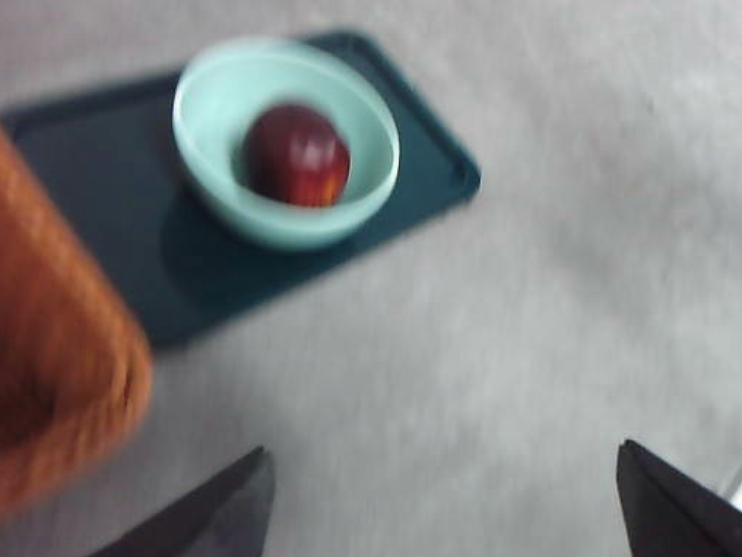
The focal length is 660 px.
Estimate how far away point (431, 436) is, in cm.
37.0
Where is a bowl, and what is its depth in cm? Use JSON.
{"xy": [240, 76], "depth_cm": 39.1}
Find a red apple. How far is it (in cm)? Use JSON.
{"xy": [295, 152], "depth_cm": 35.5}
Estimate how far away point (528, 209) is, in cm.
48.9
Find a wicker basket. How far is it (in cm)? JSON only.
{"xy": [59, 350], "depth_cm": 28.4}
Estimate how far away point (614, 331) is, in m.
0.462
